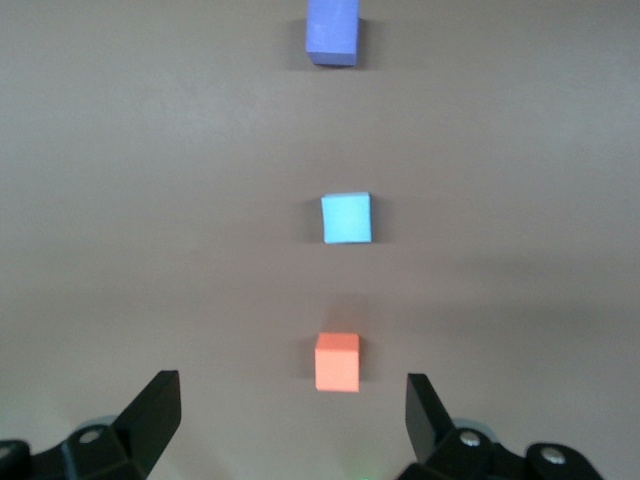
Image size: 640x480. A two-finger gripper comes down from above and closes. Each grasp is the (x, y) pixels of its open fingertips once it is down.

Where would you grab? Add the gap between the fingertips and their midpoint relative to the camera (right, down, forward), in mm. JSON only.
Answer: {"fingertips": [[318, 218], [377, 214]], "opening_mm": 83, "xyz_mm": [36, -36, 551]}

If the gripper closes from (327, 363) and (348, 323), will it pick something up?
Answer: No

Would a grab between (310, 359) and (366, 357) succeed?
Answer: Yes

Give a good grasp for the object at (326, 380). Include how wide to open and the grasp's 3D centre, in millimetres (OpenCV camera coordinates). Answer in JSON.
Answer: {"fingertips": [[311, 359], [365, 361]], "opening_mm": 80, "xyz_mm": [23, 178, 579]}

